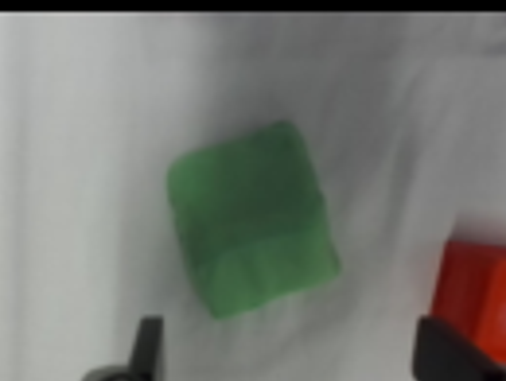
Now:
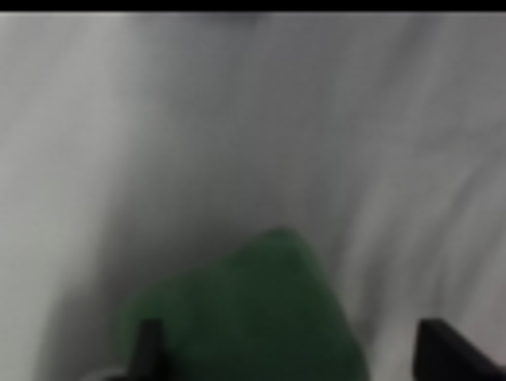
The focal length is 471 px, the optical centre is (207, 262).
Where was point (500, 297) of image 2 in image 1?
[447, 157]
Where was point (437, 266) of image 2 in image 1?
[397, 140]
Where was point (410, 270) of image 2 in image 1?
[376, 145]
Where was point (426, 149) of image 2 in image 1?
[383, 55]
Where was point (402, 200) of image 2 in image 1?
[367, 95]
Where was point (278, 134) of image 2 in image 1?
[273, 62]
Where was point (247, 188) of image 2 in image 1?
[255, 104]
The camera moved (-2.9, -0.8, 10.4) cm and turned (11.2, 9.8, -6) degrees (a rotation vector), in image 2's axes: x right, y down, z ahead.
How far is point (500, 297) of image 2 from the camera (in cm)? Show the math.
Same point in image 1: (447, 157)
Lens distortion: small
Corrected for the turn = (447, 157) rotated by (-11.2, -9.8, 6) degrees = (353, 274)
Disparity in x = 353 − 500 = -147 px
Pixels from centre = 353 − 207 = 146 px
Depth = (focal length × move right − pixels from centre × move ahead) / disparity = (471 × (-2.9) − 146 × 10.4) / (-147) = (-1365.9 − 1518.4) / (-147) = -2884.3 / (-147) = 19.6 cm
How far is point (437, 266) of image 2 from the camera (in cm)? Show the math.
Same point in image 1: (397, 140)
Lens distortion: small
Corrected for the turn = (397, 140) rotated by (-11.2, -9.8, 6) degrees = (311, 253)
Disparity in x = 311 − 437 = -126 px
Pixels from centre = 311 − 207 = 104 px
Depth = (focal length × move right − pixels from centre × move ahead) / disparity = (471 × (-2.9) − 104 × 10.4) / (-126) = (-1365.9 − 1081.6) / (-126) = -2447.5 / (-126) = 19.4 cm
